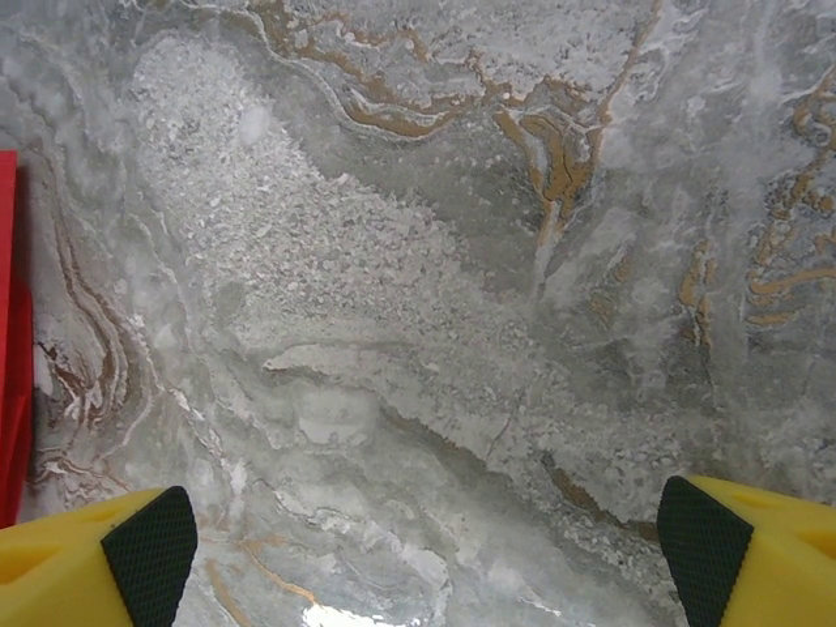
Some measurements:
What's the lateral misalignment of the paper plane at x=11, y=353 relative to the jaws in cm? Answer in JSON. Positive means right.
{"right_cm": -15.2}
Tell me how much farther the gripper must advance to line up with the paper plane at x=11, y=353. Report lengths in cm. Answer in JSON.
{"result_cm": 9.5}
